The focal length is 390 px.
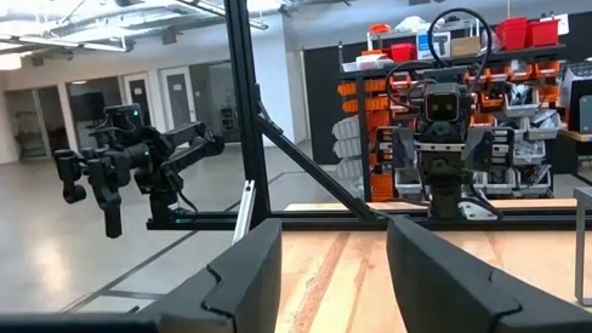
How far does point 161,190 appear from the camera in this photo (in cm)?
86.6

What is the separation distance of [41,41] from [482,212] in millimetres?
5686

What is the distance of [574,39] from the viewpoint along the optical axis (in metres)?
3.709

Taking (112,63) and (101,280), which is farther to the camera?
(112,63)

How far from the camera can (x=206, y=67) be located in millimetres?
5109

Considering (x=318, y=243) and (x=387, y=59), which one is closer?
(x=318, y=243)

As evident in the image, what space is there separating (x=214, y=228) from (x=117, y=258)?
2.384 metres

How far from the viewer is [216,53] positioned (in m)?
5.099

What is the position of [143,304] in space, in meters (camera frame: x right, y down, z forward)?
(-0.862, 0.783, 2.222)

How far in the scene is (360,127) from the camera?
2739 millimetres

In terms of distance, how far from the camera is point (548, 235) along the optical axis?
64.1 centimetres

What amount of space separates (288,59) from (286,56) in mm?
48

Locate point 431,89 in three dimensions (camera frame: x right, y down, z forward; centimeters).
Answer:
(19.5, -11.2, 57.0)

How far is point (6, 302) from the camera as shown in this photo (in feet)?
7.767

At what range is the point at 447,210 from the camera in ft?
2.305

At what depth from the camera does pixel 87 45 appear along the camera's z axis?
503.9 centimetres

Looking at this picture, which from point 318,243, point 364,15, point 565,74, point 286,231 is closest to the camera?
point 318,243

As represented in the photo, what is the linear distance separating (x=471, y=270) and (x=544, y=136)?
7.303 feet

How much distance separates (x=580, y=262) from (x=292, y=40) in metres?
4.942

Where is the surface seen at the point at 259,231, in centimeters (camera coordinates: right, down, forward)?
(-0.9, 1.6, 9.4)

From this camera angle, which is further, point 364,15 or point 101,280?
point 364,15

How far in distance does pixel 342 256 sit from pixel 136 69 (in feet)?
16.960

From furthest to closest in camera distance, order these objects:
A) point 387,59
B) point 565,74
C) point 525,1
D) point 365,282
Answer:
point 525,1
point 387,59
point 565,74
point 365,282
